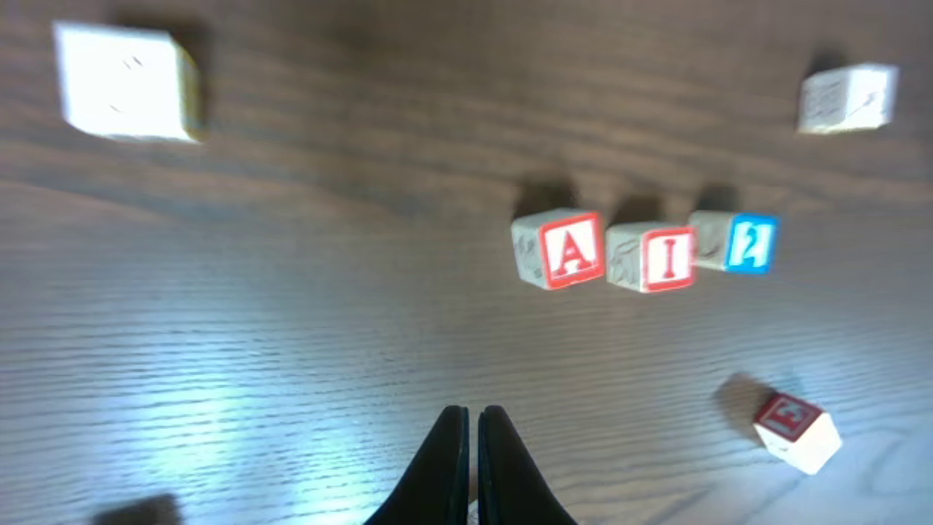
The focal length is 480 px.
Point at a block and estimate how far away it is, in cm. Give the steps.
Position in the image: (795, 428)
Edge pixels: (779, 457), (817, 407)
Span in the image = √((817 − 779)² + (457 − 407)²) = 63 px
Physical span ≈ 4.0 cm
Depth = focal length × physical span / span in the image = 480 × 4.0 / 63 = 30.5 cm
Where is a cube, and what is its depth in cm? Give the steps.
Position in the image: (127, 73)
Edge pixels: (126, 139), (128, 28)
Span in the image = √((128 − 126)² + (139 − 28)²) = 111 px
Physical span ≈ 3.4 cm
Depth = focal length × physical span / span in the image = 480 × 3.4 / 111 = 14.7 cm
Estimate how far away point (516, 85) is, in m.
0.222
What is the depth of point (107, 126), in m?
0.151
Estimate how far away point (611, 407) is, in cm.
26.8
